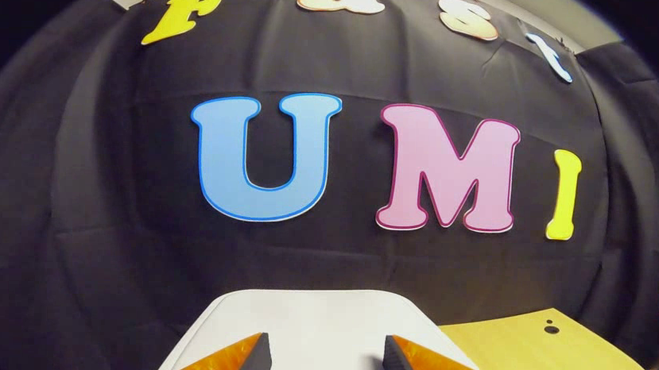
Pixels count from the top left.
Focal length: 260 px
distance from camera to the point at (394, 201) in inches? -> 21.0 inches
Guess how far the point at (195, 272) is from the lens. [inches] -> 22.2 inches
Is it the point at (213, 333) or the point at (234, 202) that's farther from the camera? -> The point at (234, 202)
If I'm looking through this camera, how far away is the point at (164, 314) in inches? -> 22.2 inches
